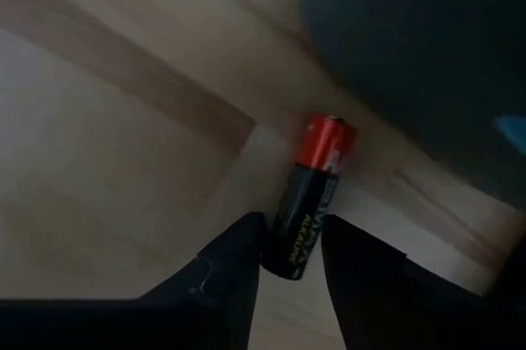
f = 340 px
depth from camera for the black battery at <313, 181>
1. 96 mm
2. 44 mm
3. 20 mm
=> 1
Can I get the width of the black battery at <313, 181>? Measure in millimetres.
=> 13 mm
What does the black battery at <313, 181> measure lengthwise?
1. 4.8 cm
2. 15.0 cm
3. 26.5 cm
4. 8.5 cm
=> 1
